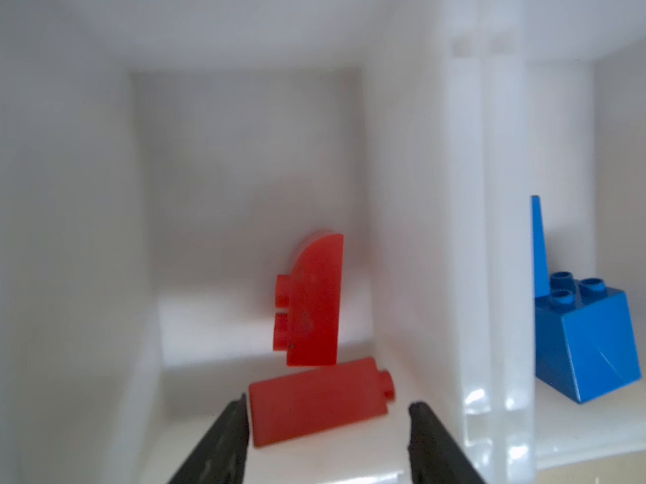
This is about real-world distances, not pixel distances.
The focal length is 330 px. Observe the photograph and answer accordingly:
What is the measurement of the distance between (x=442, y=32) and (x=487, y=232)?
0.153ft

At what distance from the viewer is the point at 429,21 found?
0.264 ft

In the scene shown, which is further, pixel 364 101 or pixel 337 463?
pixel 364 101

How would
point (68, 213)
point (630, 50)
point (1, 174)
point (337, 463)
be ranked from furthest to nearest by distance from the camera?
point (630, 50)
point (337, 463)
point (68, 213)
point (1, 174)

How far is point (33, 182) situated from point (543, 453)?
7.27 inches

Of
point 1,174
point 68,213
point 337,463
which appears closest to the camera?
point 1,174

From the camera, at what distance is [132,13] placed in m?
0.099

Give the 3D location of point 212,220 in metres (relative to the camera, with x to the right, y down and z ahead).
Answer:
(-0.049, -0.009, 0.150)

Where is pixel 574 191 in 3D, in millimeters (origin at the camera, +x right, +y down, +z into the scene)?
(129, -25, 166)

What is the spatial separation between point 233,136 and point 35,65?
7.2cm

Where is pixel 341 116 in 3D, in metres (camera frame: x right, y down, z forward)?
(0.008, -0.054, 0.150)

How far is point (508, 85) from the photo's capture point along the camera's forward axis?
3.12 inches

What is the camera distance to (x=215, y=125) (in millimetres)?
146

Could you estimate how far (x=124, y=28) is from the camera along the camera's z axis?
10.6cm

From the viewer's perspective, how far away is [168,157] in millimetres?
146

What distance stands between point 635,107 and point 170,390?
242 millimetres

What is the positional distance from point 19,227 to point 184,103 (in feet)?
0.284

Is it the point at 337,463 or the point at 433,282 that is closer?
the point at 433,282

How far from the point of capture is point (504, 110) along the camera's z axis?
80 mm

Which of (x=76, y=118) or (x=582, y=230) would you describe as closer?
(x=76, y=118)

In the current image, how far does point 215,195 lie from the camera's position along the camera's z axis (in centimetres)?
14.9

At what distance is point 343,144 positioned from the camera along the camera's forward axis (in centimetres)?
15.2

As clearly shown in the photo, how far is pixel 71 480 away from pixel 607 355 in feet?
0.631
